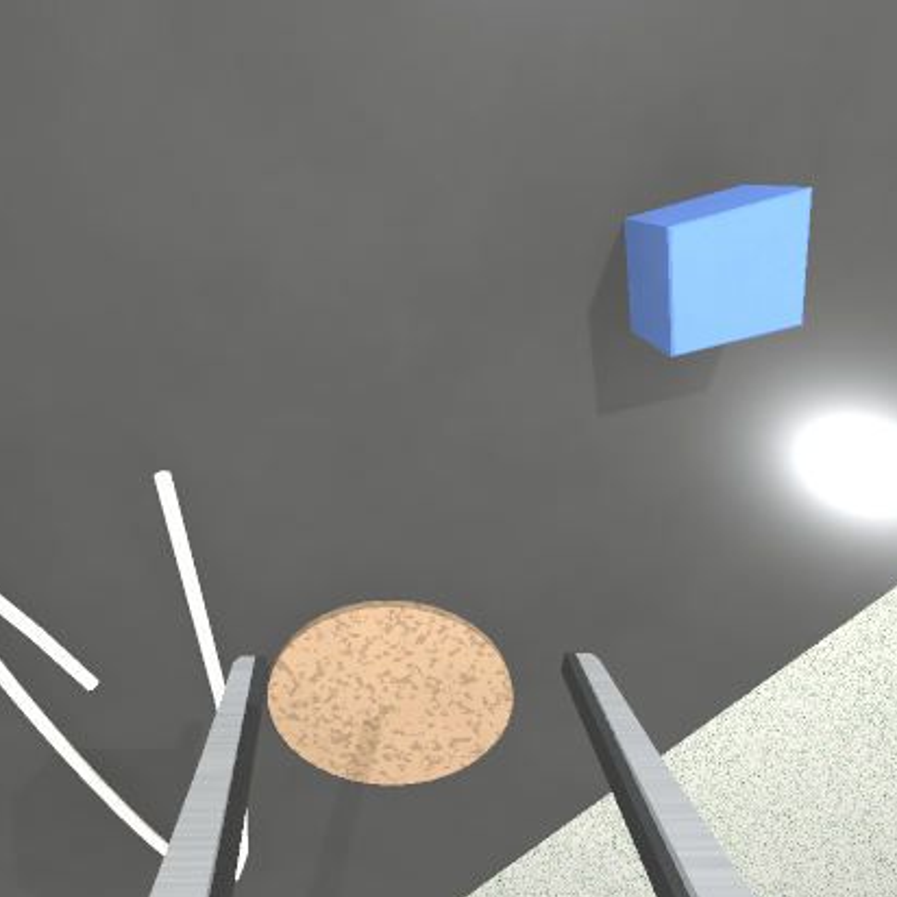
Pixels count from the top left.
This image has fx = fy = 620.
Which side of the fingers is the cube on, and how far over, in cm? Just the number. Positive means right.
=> 7.1
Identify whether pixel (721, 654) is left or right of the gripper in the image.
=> right
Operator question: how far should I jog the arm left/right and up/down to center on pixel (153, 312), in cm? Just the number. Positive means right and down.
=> (-6.4, -3.2)
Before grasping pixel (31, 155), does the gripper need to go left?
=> yep
